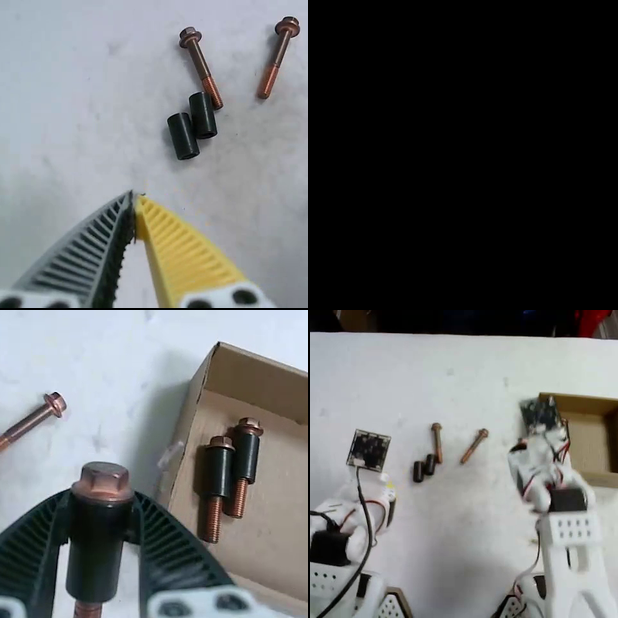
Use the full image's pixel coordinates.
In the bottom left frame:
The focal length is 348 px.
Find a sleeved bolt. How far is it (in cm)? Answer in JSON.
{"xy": [100, 538], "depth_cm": 11.9}
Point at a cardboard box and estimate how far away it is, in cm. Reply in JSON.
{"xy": [191, 421], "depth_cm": 21.6}
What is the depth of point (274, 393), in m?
0.26
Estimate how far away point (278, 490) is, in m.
0.26
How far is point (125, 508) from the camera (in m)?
0.12
